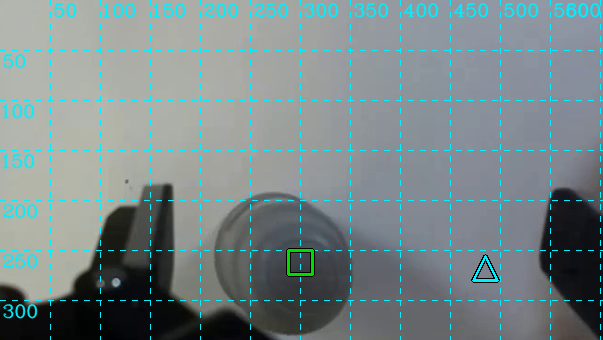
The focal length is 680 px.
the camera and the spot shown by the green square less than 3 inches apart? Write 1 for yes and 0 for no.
0
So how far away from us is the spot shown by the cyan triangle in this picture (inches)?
The depth is 10.7 inches.
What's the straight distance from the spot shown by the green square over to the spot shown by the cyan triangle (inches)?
It comes to 4.1 inches.
